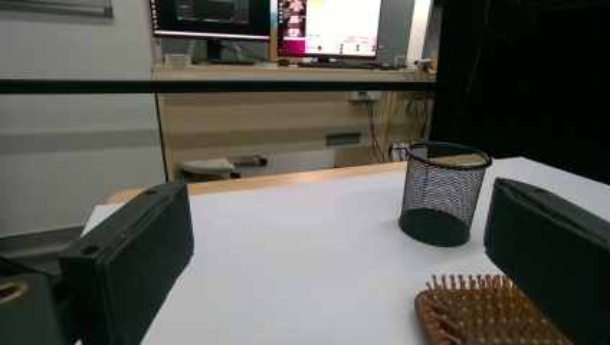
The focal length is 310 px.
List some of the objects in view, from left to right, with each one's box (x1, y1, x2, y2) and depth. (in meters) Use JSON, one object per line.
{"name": "wooden desk", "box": [142, 158, 610, 345], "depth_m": 0.325}
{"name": "wooden desk", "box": [152, 63, 434, 181], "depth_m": 1.465}
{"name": "computer monitor", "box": [278, 0, 381, 62], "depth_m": 1.804}
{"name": "white power socket", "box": [350, 91, 381, 101], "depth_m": 1.656}
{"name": "black mesh pen holder", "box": [399, 142, 492, 247], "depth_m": 0.327}
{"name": "brown wooden hairbrush", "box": [414, 275, 571, 345], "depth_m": 0.246}

